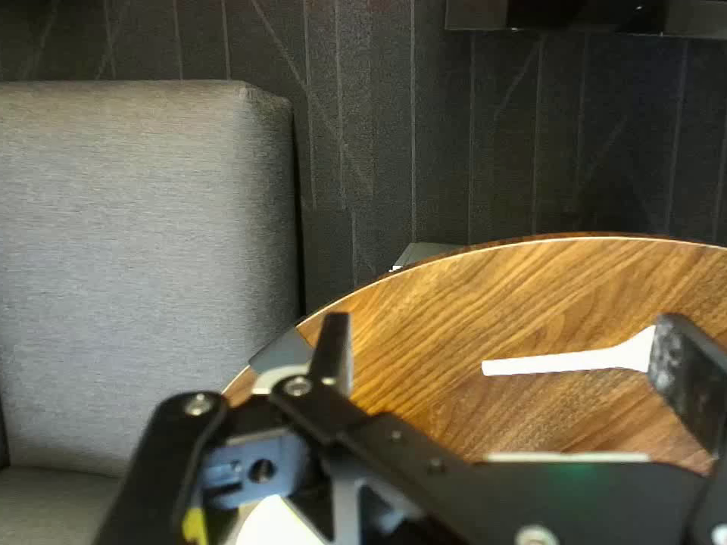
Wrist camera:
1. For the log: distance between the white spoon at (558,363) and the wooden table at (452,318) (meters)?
0.082 m.
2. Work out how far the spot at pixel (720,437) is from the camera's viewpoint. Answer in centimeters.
12.3 cm.
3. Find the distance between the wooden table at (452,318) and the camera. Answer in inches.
15.8 in.
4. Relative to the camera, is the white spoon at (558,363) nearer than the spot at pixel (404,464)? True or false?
False.
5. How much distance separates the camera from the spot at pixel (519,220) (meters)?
1.422 m.
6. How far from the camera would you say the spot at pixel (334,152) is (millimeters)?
1482 mm.
